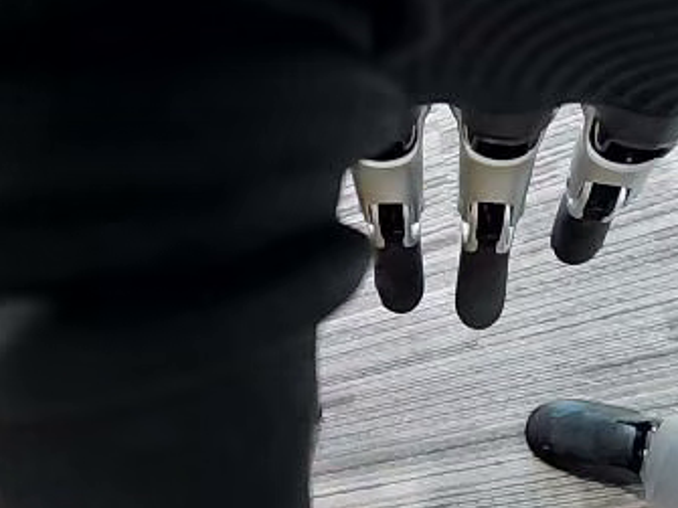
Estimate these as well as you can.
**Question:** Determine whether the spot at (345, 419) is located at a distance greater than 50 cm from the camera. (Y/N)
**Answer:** Y.

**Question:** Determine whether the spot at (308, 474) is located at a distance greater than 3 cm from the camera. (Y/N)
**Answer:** Y.

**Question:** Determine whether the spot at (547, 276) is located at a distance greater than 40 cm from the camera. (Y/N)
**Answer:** Y.

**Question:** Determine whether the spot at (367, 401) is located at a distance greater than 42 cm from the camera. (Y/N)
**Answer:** Y.

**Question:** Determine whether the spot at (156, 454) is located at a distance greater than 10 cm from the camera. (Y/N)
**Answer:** N.

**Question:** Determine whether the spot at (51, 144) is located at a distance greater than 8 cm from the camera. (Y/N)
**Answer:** N.

